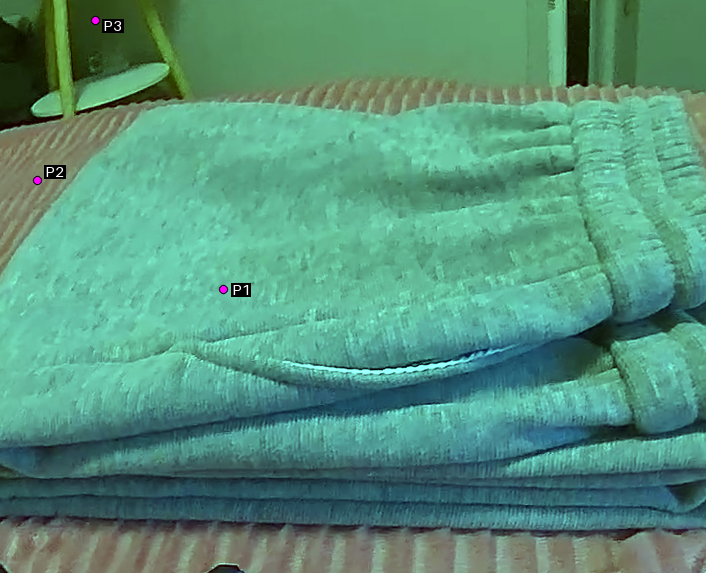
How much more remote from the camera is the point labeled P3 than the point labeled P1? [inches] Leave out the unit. 68.8
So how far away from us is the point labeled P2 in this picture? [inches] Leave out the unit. 22.4
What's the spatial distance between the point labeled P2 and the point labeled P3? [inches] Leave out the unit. 68.6
